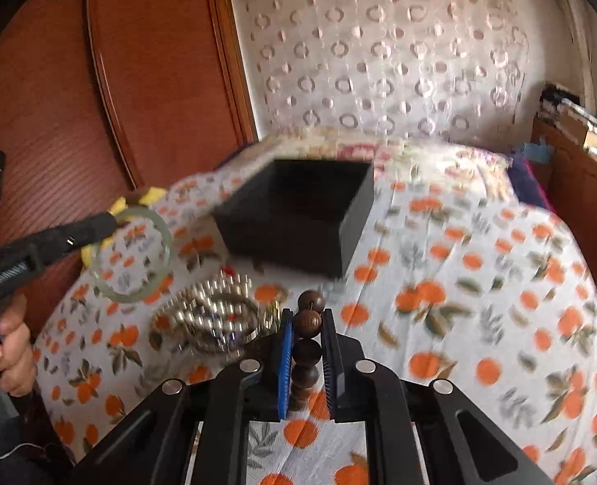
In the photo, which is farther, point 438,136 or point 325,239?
point 438,136

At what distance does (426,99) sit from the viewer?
60.90 inches

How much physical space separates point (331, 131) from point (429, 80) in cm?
98.6

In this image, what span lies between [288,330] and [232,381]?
0.038 m

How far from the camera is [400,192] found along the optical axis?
1.000 feet

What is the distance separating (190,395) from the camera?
65 mm

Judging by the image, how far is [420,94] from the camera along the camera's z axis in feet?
5.059

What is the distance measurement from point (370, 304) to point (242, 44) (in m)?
2.505

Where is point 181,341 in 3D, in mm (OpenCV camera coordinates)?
(-103, 85, 189)

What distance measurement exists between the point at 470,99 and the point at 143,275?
2.179 m

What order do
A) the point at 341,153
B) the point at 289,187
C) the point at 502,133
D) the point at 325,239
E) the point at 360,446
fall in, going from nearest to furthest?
the point at 360,446, the point at 325,239, the point at 289,187, the point at 341,153, the point at 502,133

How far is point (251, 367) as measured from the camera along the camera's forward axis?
75 millimetres

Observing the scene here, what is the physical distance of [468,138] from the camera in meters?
1.569

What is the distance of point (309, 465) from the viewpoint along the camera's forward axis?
0.347 feet

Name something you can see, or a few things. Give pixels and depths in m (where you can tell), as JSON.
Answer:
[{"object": "orange-print cover", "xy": [471, 306], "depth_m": 0.166}, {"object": "bangle", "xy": [169, 241]}, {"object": "open black box", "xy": [283, 241], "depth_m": 0.211}]

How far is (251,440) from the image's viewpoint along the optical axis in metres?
0.122

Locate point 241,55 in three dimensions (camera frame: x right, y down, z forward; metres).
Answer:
(-0.539, -1.736, 1.824)

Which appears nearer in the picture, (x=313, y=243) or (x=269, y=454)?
(x=269, y=454)
